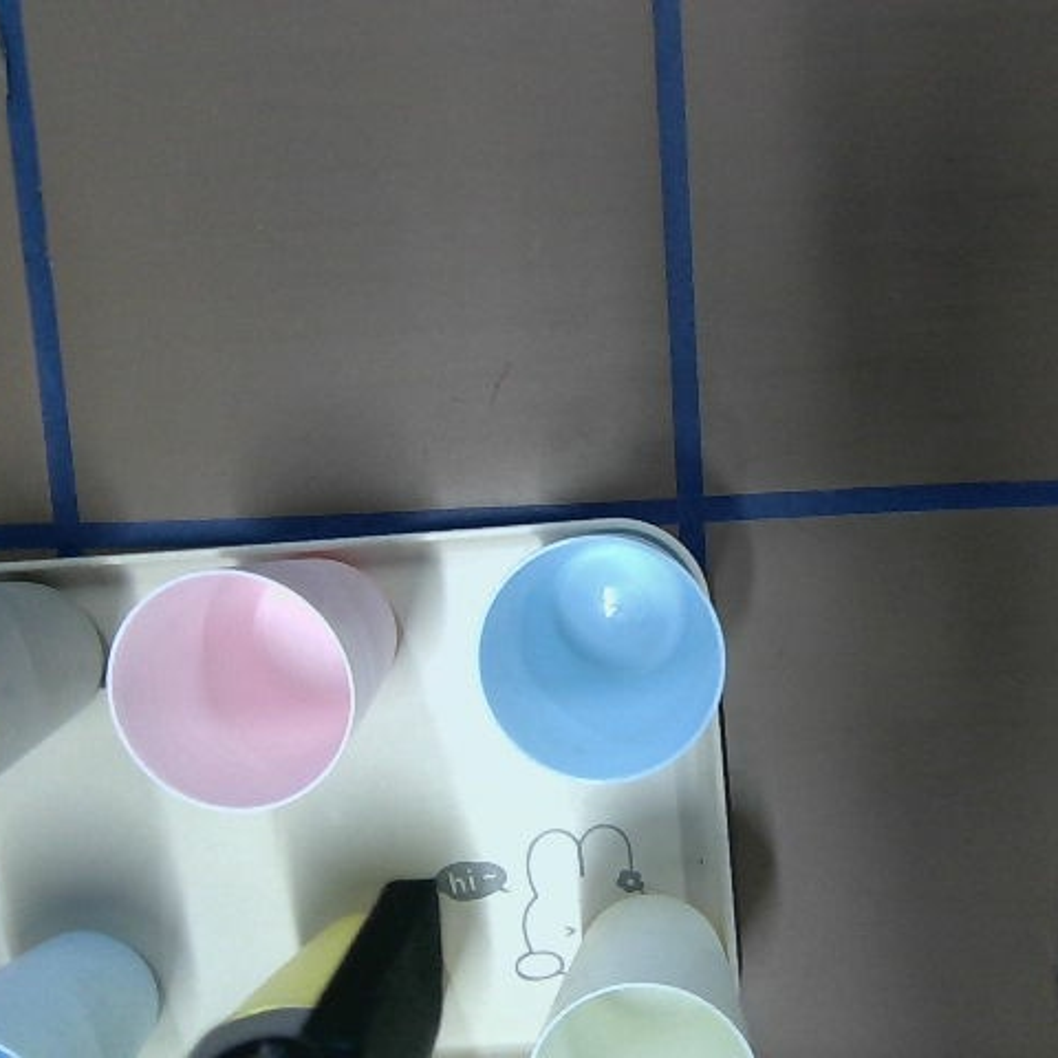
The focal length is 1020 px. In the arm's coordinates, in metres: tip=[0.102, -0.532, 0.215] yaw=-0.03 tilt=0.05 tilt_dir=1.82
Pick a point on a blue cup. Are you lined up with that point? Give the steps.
Blue cup: at (600, 673)
Where the gripper would land: (728, 641)
Error right in the image ≈ -0.050 m
Error up in the image ≈ -0.009 m
Image right, in the arm's axes = (cos(yaw), sin(yaw)) = (cos(-0.03), sin(-0.03)) = (1.000, -0.030)
Image up, in the arm's axes = (-sin(yaw), cos(yaw)) = (0.030, 1.000)
Move = error right * image right + error up * image up = -0.050 * (1.000, -0.030) + (-0.009) * (0.030, 1.000) = (-0.050, -0.007) m
Goal = tip + move = (0.102, -0.532) + (-0.050, -0.007) = (0.052, -0.539) m
Length of the move = sqrt((-0.050)^2 + (-0.007)^2) = 0.050 m
Lined up (within 0.02 m)? 0.050 >= 0.02, so no
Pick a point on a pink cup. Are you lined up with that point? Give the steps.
Pink cup: at (232, 684)
Where the gripper would land: (728, 641)
Error right in the image ≈ -0.180 m
Error up in the image ≈ -0.005 m
Image right, in the arm's axes = (cos(yaw), sin(yaw)) = (cos(-0.03), sin(-0.03)) = (1.000, -0.030)
Image up, in the arm's axes = (-sin(yaw), cos(yaw)) = (0.030, 1.000)
Move = error right * image right + error up * image up = -0.180 * (1.000, -0.030) + (-0.005) * (0.030, 1.000) = (-0.180, 0.000) m
Goal = tip + move = (0.102, -0.532) + (-0.180, 0.000) = (-0.078, -0.532) m
Length of the move = sqrt((-0.180)^2 + 0.000^2) = 0.180 m
Lined up (within 0.02 m)? 0.180 >= 0.02, so no
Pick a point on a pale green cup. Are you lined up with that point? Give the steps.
Pale green cup: at (644, 981)
Where the gripper would land: (728, 641)
Error right in the image ≈ -0.031 m
Error up in the image ≈ -0.097 m
Image right, in the arm's axes = (cos(yaw), sin(yaw)) = (cos(-0.03), sin(-0.03)) = (1.000, -0.030)
Image up, in the arm's axes = (-sin(yaw), cos(yaw)) = (0.030, 1.000)
Move = error right * image right + error up * image up = -0.031 * (1.000, -0.030) + (-0.097) * (0.030, 1.000) = (-0.034, -0.096) m
Goal = tip + move = (0.102, -0.532) + (-0.034, -0.096) = (0.068, -0.628) m
Length of the move = sqrt((-0.034)^2 + (-0.096)^2) = 0.102 m
Lined up (within 0.02 m)? 0.102 >= 0.02, so no
